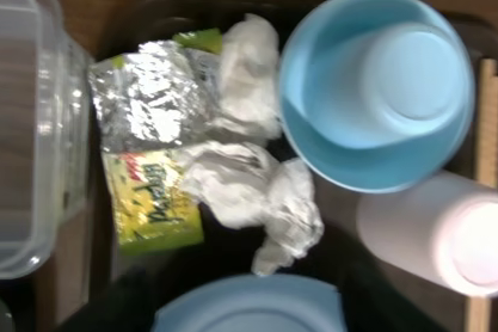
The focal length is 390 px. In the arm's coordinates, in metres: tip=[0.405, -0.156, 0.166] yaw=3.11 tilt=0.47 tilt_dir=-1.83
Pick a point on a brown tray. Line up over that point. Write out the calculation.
Brown tray: at (167, 13)
Where the gripper would land: (215, 200)
Gap right in the picture ≈ -0.033 m
Gap up in the picture ≈ 0.123 m
Picture right, in the arm's axes = (cos(yaw), sin(yaw)) = (cos(3.11), sin(3.11)) = (-1.000, 0.032)
Picture up, in the arm's axes = (-sin(yaw), cos(yaw)) = (-0.032, -1.000)
Move = gap right × picture right + gap up × picture up = -0.033 × (-1.000, 0.032) + 0.123 × (-0.032, -1.000) = (0.029, -0.124) m
Target = tip + move = (0.405, -0.156) + (0.029, -0.124) = (0.434, -0.280) m
Length of the move = √(0.029² + (-0.124)²) = 0.127 m
Lined up before the move (within 0.02 m)? 0.127 ≥ 0.02, so no
